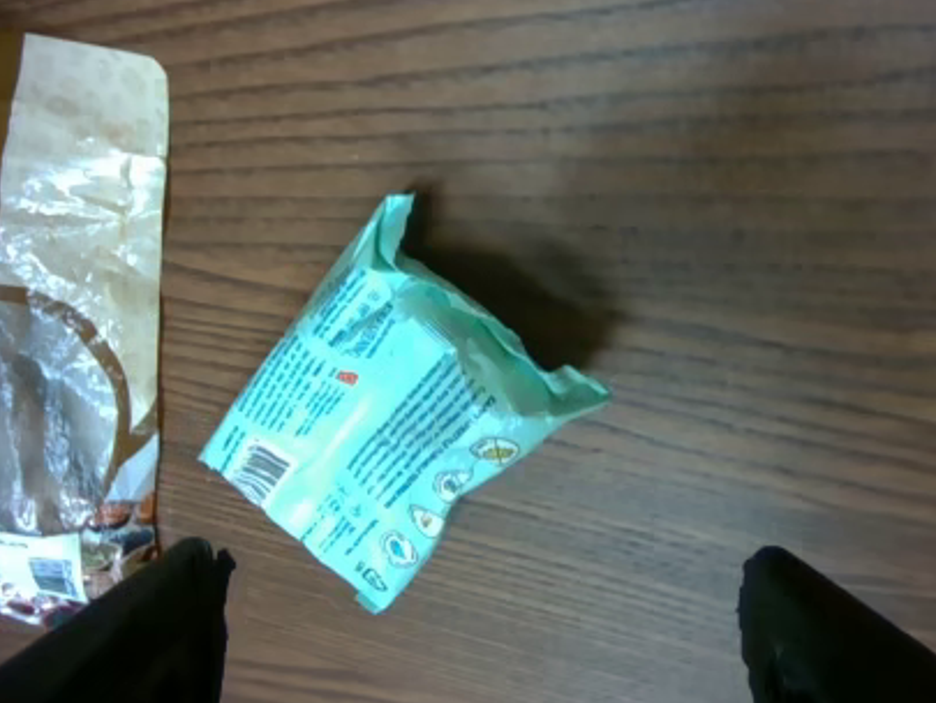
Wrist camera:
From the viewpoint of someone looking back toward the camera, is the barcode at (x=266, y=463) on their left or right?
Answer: Right.
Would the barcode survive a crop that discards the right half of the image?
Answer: Yes.
